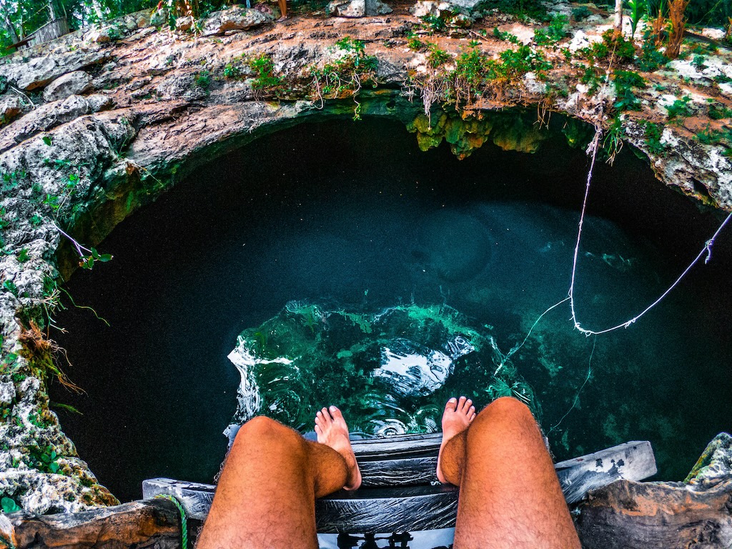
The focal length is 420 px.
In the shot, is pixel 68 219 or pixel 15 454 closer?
pixel 15 454

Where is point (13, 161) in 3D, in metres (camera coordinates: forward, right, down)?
(2.35, -1.99, -0.64)

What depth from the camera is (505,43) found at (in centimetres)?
309

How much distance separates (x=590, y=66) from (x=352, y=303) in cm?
232

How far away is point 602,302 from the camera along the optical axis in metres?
3.13

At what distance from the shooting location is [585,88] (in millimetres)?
2768

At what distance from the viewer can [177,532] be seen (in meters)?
1.61

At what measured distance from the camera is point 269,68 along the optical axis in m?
3.03

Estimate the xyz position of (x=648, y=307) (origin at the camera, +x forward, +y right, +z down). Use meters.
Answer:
(2.97, 2.02, 0.24)

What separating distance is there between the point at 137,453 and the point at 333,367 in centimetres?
130

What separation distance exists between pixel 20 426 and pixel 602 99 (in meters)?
3.62

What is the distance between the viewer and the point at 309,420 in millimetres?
2770

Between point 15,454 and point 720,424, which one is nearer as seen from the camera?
point 15,454

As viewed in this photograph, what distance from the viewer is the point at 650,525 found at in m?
1.48

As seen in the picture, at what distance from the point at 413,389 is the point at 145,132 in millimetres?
2546

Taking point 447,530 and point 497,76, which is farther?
point 497,76

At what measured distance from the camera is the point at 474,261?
3295 mm

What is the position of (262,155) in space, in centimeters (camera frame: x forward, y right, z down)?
(313, -78, -89)

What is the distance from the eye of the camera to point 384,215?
10.9 ft

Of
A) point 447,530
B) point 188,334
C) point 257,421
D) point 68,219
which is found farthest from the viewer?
point 188,334

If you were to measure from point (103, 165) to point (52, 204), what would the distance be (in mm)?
392

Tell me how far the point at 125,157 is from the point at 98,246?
60 centimetres

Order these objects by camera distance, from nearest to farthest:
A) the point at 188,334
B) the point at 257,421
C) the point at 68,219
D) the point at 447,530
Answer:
the point at 257,421 → the point at 447,530 → the point at 68,219 → the point at 188,334
